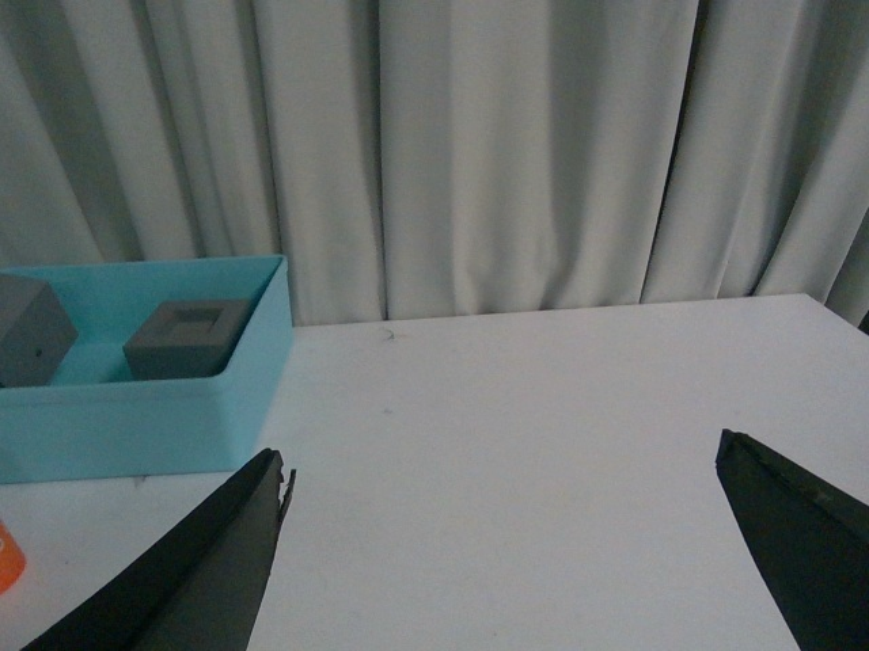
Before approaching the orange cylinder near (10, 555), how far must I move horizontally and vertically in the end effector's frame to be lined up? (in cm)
left: 30.1, down: 24.8
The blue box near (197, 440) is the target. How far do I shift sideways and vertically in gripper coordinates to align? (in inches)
left: 8.0, down: 8.9
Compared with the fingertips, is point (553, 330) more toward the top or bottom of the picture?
top
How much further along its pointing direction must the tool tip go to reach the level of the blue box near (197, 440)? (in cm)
25.9
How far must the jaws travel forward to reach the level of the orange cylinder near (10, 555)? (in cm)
16.5
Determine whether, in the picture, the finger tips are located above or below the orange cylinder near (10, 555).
above
